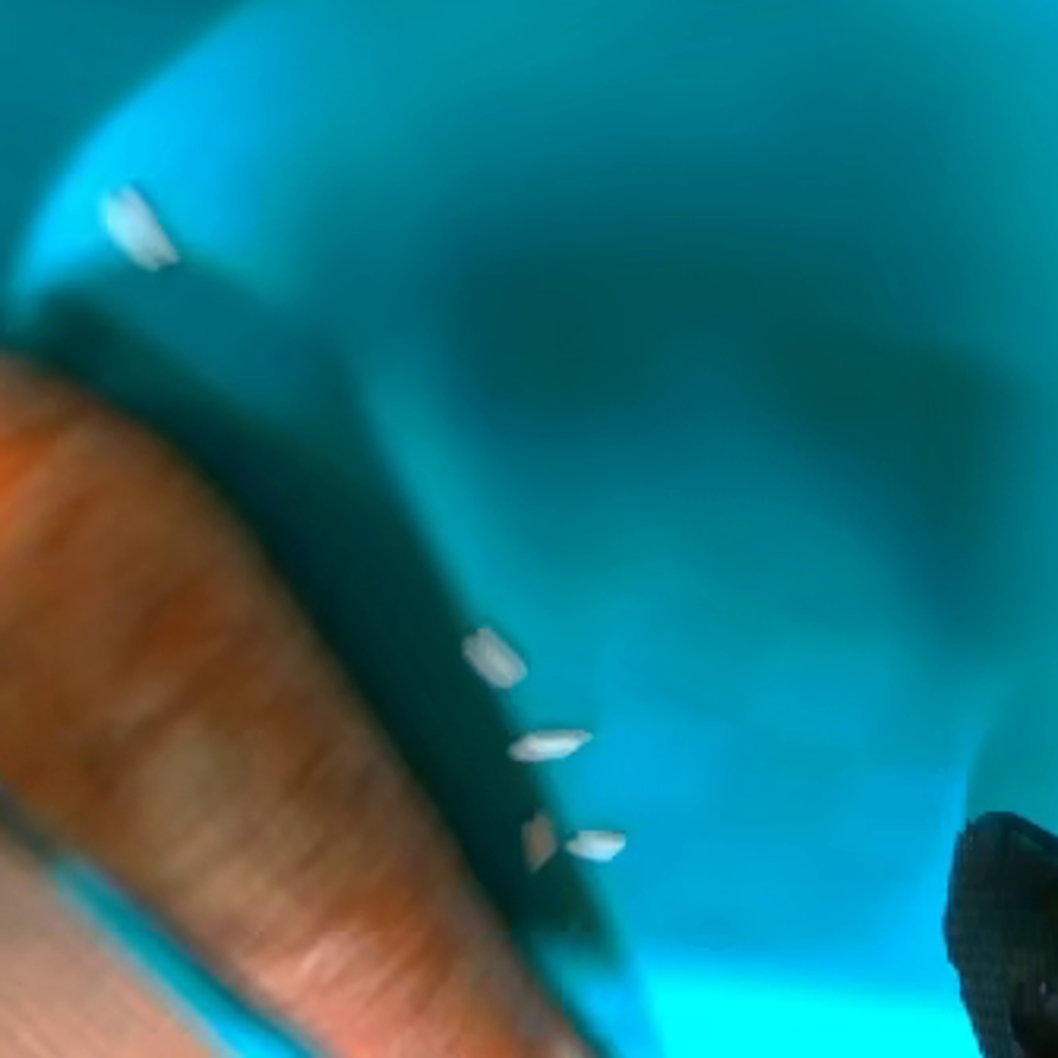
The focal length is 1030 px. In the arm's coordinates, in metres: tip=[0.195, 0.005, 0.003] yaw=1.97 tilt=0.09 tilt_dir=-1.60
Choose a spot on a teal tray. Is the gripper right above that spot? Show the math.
Teal tray: pixel (800, 326)
Where the gripper would land: (453, 855)
Offset right in the image ≈ 0.026 m
Offset up in the image ≈ 0.049 m
Image right, in the arm's axes = (cos(yaw), sin(yaw)) = (cos(1.97), sin(1.97)) = (-0.389, 0.921)
Image up, in the arm's axes = (-sin(yaw), cos(yaw)) = (-0.921, -0.389)
Move = offset right × image right + offset up × image up = 0.026 × (-0.389, 0.921) + 0.049 × (-0.921, -0.389) = (-0.055, 0.005) m
Target = tip + move = (0.195, 0.005) + (-0.055, 0.005) = (0.140, 0.010) m
Distance to move = √((-0.055)² + 0.005²) = 0.055 m
Lined up (within 0.02 m)? 0.055 ≥ 0.02, so no
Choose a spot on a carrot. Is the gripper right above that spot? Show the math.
Carrot: pixel (58, 589)
Where the gripper would land: (453, 855)
Offset right in the image ≈ -0.027 m
Offset up in the image ≈ 0.034 m
Image right, in the arm's axes = (cos(yaw), sin(yaw)) = (cos(1.97), sin(1.97)) = (-0.389, 0.921)
Image up, in the arm's axes = (-sin(yaw), cos(yaw)) = (-0.921, -0.389)
Move = offset right × image right + offset up × image up = -0.027 × (-0.389, 0.921) + 0.034 × (-0.921, -0.389) = (-0.021, -0.038) m
Target = tip + move = (0.195, 0.005) + (-0.021, -0.038) = (0.174, -0.033) m
Distance to move = √((-0.021)² + (-0.038)²) = 0.043 m
Lined up (within 0.02 m)? 0.043 ≥ 0.02, so no
